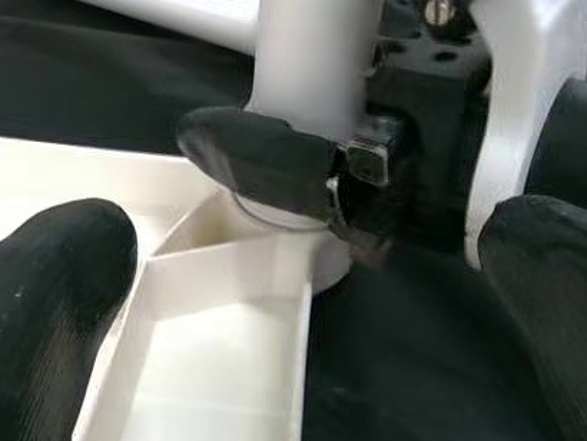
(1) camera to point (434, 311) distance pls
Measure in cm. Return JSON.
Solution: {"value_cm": 21.5}
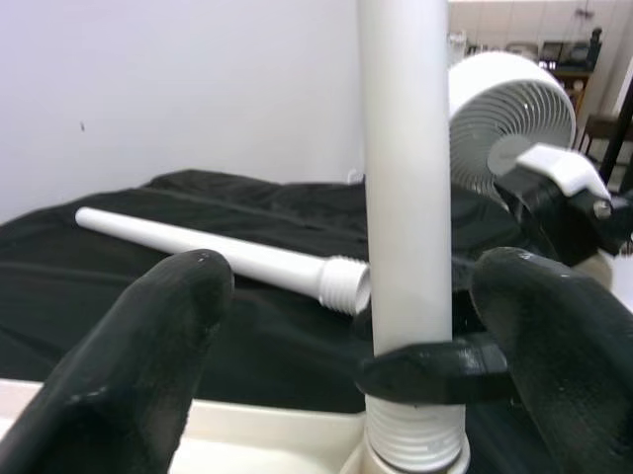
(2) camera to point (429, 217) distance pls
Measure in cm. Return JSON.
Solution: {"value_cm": 17.3}
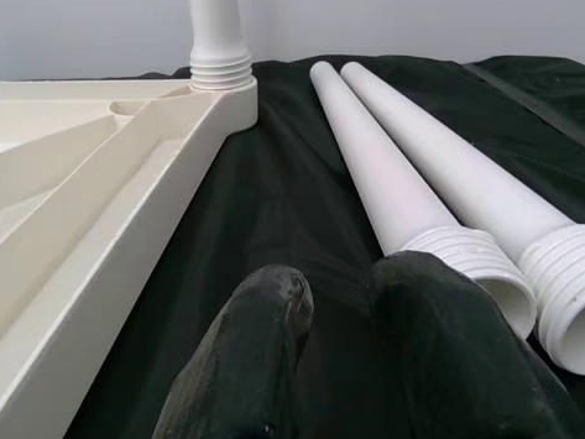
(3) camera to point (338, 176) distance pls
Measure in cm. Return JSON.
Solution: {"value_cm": 28.4}
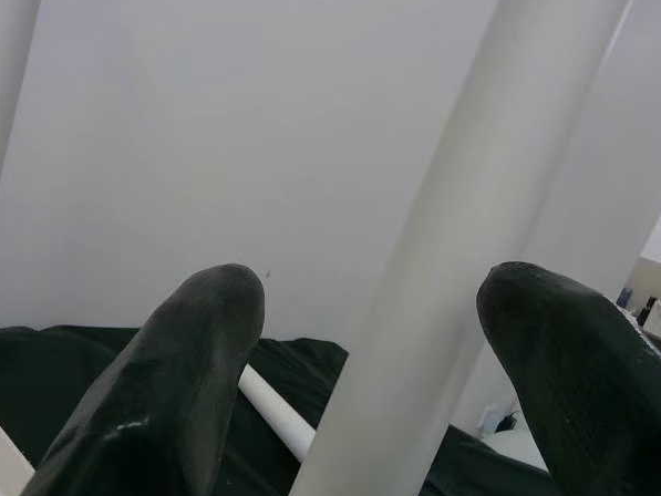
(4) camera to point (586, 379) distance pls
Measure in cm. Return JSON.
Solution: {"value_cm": 6.5}
